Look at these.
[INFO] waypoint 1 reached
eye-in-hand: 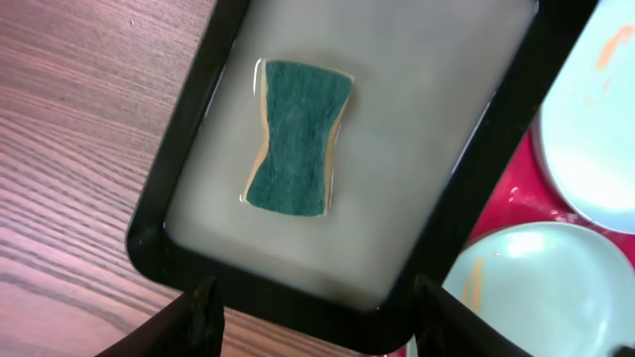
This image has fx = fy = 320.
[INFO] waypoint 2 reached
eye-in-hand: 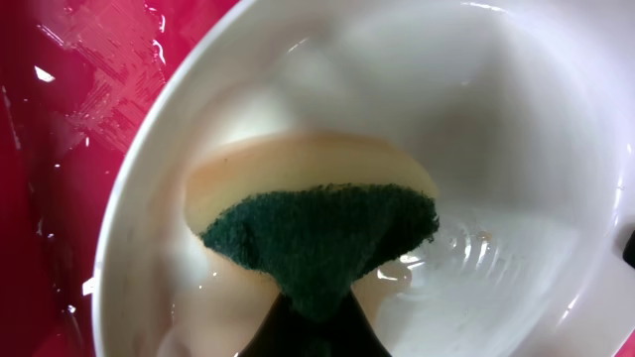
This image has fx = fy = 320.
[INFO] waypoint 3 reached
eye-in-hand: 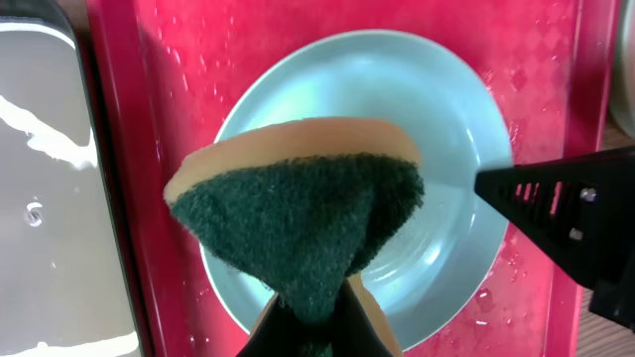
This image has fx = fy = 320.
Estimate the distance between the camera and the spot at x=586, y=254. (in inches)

5.7 inches.

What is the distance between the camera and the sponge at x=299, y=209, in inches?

2.5 inches.

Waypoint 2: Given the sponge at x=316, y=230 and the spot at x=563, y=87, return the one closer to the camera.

The sponge at x=316, y=230.

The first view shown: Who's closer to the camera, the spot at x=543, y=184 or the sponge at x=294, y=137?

The sponge at x=294, y=137.

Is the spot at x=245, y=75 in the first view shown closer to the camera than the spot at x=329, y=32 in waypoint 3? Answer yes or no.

No.

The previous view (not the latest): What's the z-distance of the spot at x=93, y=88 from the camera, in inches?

2.7 inches.

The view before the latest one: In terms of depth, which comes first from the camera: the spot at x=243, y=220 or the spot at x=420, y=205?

The spot at x=243, y=220.

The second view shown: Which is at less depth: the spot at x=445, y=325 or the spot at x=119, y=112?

The spot at x=119, y=112.

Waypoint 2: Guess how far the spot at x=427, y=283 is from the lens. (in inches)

4.4 inches.

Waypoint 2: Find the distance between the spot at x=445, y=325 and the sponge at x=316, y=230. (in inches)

3.2 inches.

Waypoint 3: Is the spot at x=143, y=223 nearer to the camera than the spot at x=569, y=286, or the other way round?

The spot at x=143, y=223.

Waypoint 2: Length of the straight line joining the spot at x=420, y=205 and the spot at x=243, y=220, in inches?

2.1 inches.

